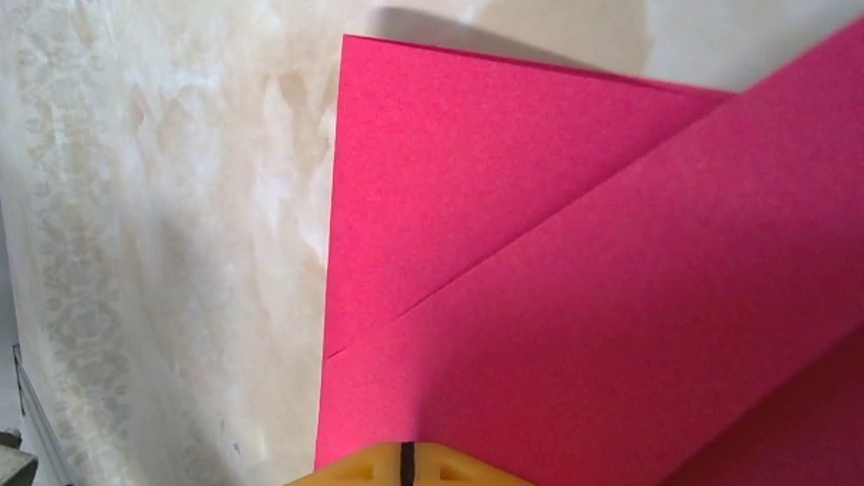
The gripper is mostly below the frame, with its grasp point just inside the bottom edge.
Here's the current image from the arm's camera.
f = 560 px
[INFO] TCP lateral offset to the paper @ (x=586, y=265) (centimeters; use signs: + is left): -2
